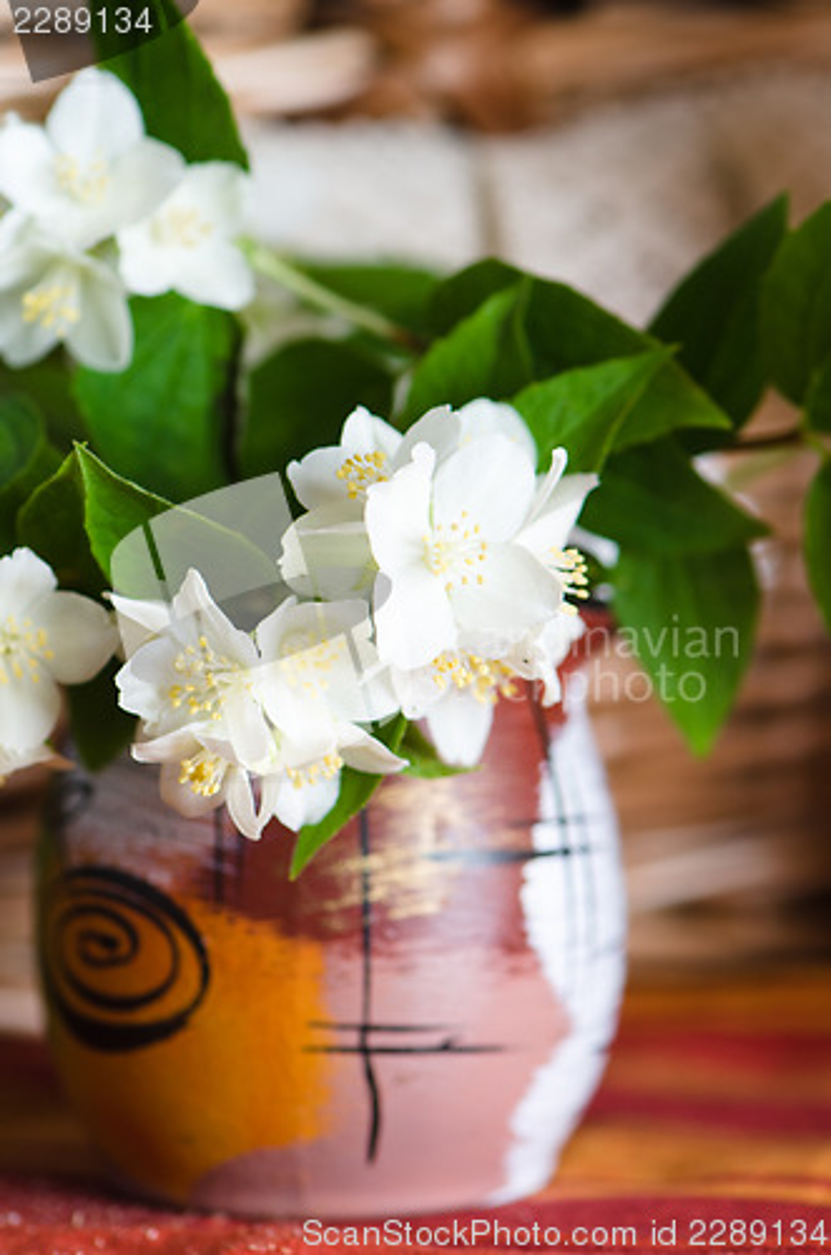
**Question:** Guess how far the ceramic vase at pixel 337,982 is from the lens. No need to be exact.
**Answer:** I'd estimate 42 cm.

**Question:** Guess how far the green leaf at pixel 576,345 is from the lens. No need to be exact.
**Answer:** Estimated at 43 cm.

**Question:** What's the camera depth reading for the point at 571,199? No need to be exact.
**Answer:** That's 61 cm.

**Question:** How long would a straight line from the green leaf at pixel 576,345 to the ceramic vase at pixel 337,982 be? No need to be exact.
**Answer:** Around 13 cm, point to point.

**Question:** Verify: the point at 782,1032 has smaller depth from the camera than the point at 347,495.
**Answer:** nope

